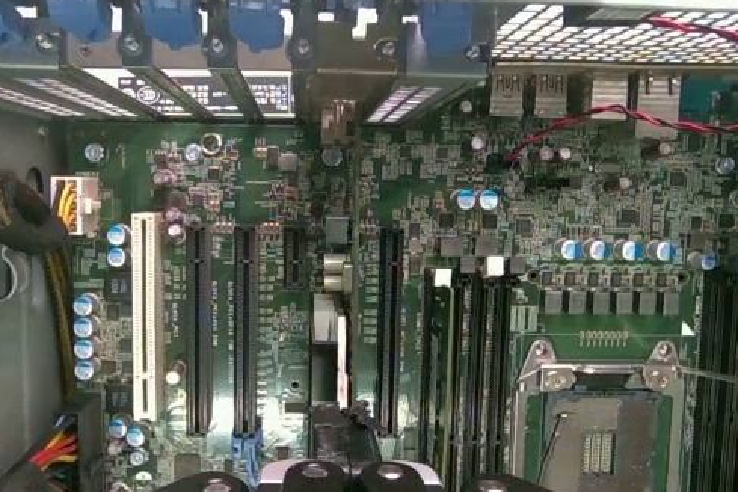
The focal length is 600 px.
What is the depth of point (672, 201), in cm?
25.6
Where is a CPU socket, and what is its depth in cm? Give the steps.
Position in the image: (602, 438)
Opposite edges: (512, 429), (682, 439)
Size in the image = √((682 - 512)² + (439 - 429)²) = 170 px
Real size ≈ 7.8 cm
Distance = focal length · real size / size in the image = 600 · 7.8 / 170 = 27.5 cm
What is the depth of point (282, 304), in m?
0.256
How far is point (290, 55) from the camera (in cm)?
14.2
